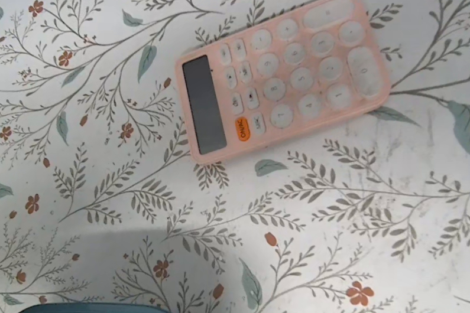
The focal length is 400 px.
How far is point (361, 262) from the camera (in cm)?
25.2
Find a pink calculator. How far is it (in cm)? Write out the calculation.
Pixel: (295, 74)
Endpoints: (183, 113), (376, 44)
Apparent size = sqrt((376 - 183)^2 + (113 - 44)^2) = 205 px
Actual size: about 14.1 cm
Depth = focal length * actual size / apparent size = 400 * 14.1 / 205 = 27.5 cm
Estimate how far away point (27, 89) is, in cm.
39.0
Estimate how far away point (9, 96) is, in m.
0.397
